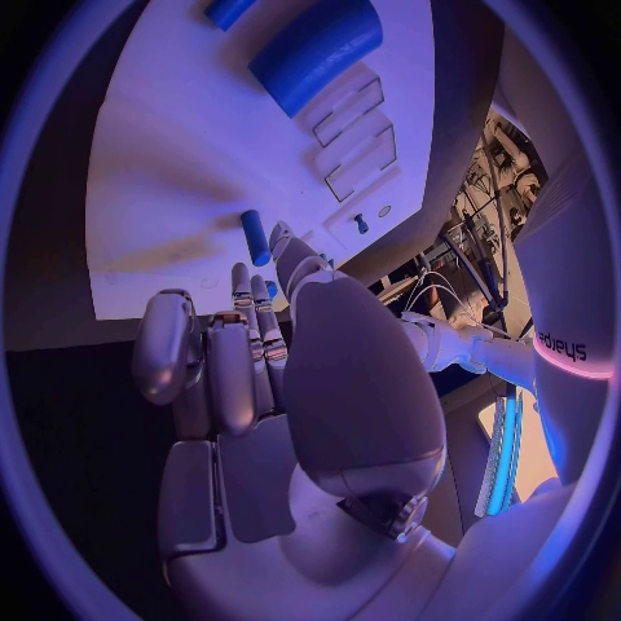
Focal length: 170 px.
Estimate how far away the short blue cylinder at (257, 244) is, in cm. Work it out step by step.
Real size: about 4.3 cm
Opposite edges: (248, 211), (263, 265)
Size in pixels = sqrt((263 - 248)^2 + (265 - 211)^2) = 56 px
Depth = focal length * real size / size in pixels = 170 * 4.3 / 56 = 13.1 cm
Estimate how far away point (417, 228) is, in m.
0.371
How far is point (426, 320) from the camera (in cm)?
35.6
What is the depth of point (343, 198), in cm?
15.5
